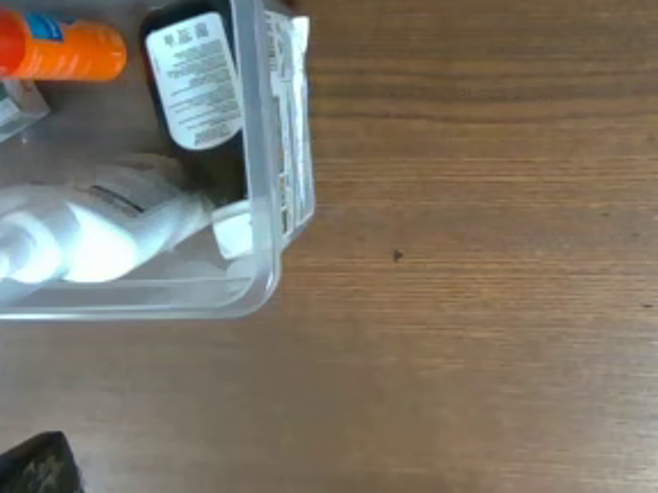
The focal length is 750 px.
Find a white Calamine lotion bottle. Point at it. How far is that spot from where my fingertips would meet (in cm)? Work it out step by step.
Where the fingertips would meet: pixel (418, 475), depth: about 9.5 cm
White Calamine lotion bottle: pixel (76, 235), depth: about 26.8 cm
Ahead = object depth - fingertip depth = 26.8 - 9.5 = 17.3 cm
Right of the fingertips: about -12.4 cm
Down from the fingertips: about -2.3 cm
Distance = sqrt(ahead^2 + right^2 + down^2) = sqrt(17.3^2 + (-12.4)^2 + (-2.3)^2) = 21.4 cm
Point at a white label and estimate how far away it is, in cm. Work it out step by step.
Location: (189, 53)
Edges: (181, 23), (215, 144)
Span in the image = sqrt((215 - 181)^2 + (144 - 23)^2) = 126 px
True span: about 5.4 cm
Distance from the camera = focal length * true span / span in the image = 750 * 5.4 / 126 = 32.1 cm
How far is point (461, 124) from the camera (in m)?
0.347
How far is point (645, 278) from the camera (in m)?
0.348
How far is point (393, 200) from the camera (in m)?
0.357
